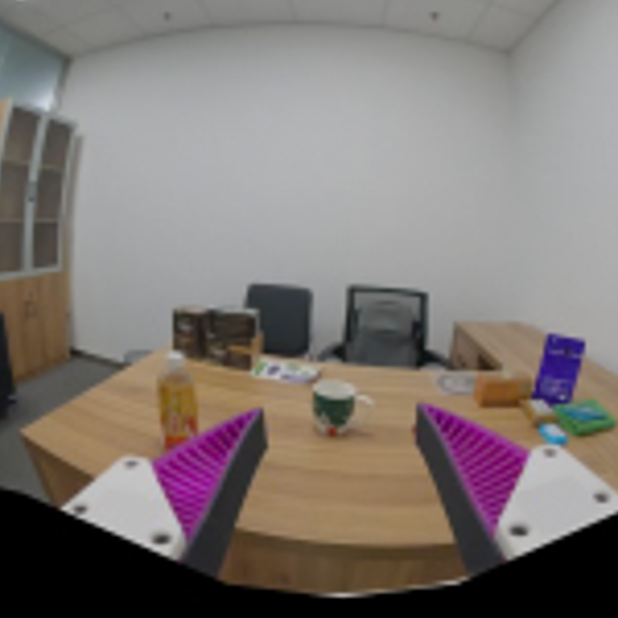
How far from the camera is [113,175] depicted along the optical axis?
2147 millimetres

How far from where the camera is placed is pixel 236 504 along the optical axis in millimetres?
103

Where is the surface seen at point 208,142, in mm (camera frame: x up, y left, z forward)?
(1037, 667, 2054)

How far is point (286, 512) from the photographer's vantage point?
1.529ft

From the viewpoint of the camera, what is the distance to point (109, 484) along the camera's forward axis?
0.079m

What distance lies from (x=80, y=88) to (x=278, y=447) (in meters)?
3.051

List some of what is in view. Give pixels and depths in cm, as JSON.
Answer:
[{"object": "cup", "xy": [339, 409], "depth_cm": 69.8}, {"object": "wooden table", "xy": [344, 471], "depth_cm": 58.3}]

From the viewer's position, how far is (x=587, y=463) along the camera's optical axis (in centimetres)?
51.0

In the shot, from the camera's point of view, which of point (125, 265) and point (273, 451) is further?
point (125, 265)

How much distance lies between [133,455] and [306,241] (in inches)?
68.28

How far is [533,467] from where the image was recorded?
0.262ft

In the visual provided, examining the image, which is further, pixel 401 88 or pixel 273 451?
pixel 401 88

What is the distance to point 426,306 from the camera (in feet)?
5.879

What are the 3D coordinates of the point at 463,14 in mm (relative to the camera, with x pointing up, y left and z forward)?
(1762, -897, 1461)

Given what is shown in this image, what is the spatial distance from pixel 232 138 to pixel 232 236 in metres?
0.627

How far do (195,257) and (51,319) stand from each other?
51.04 inches

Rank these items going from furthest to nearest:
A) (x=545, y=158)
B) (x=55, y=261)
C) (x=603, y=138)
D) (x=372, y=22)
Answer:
1. (x=55, y=261)
2. (x=372, y=22)
3. (x=545, y=158)
4. (x=603, y=138)

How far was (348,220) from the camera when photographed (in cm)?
207.6
